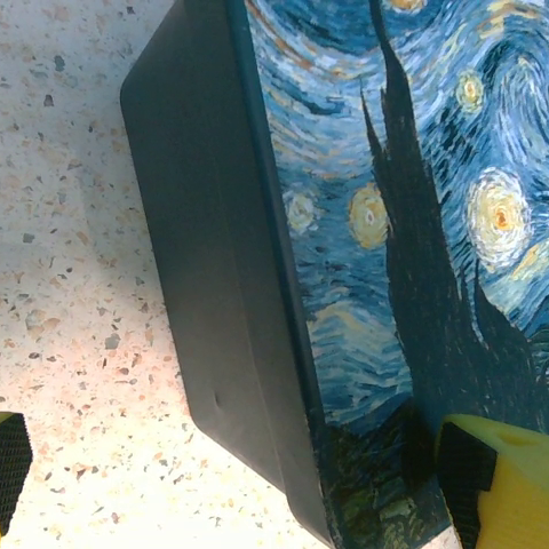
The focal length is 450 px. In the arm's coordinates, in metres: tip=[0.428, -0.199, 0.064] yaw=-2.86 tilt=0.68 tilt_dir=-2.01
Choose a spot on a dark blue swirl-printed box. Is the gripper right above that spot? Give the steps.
Dark blue swirl-printed box: pixel (392, 229)
Where the gripper would land: (147, 385)
Error right in the picture ≈ 0.024 m
Error up in the picture ≈ 0.043 m
Picture right, in the arm's axes = (cos(yaw), sin(yaw)) = (cos(-2.86), sin(-2.86)) = (-0.961, -0.278)
Picture up, in the arm's axes = (-sin(yaw), cos(yaw)) = (0.278, -0.961)
Move = error right × picture right + error up × picture up = 0.024 × (-0.961, -0.278) + 0.043 × (0.278, -0.961) = (-0.011, -0.048) m
Target = tip + move = (0.428, -0.199) + (-0.011, -0.048) = (0.417, -0.247) m
Distance to move = √((-0.011)² + (-0.048)²) = 0.049 m
Lined up (within 0.02 m)? 0.049 ≥ 0.02, so no
